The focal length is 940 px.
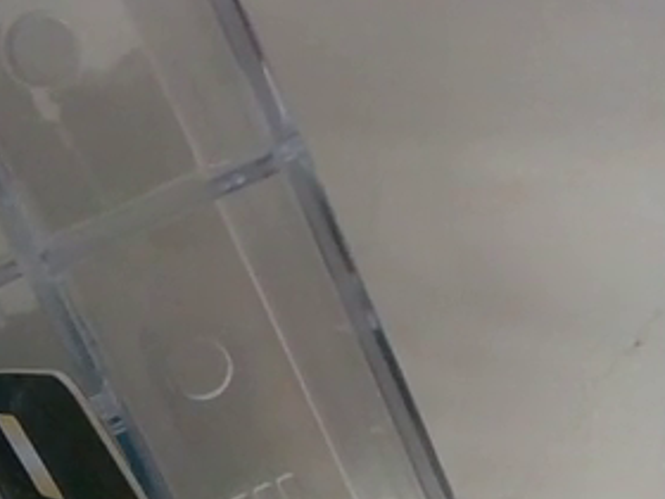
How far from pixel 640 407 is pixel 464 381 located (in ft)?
0.115

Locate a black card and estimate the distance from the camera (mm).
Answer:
[58, 490], 103 mm

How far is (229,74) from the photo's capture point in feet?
0.533

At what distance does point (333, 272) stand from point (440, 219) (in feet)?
0.070

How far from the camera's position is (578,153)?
0.173 meters

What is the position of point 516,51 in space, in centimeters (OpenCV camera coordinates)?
(3.1, -3.4, 17.0)

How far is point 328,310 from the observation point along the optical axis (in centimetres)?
16.7

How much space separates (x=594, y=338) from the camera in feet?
0.583

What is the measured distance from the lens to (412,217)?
17.0 centimetres

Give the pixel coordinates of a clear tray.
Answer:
(212, 98)

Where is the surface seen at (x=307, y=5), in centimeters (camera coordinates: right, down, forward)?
(-0.5, -4.1, 16.4)

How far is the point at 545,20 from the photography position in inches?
6.69

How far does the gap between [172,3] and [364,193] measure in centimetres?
4.6

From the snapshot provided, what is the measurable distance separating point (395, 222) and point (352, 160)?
0.044ft

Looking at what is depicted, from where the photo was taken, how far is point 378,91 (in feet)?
0.548

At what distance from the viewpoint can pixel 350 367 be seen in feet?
0.552
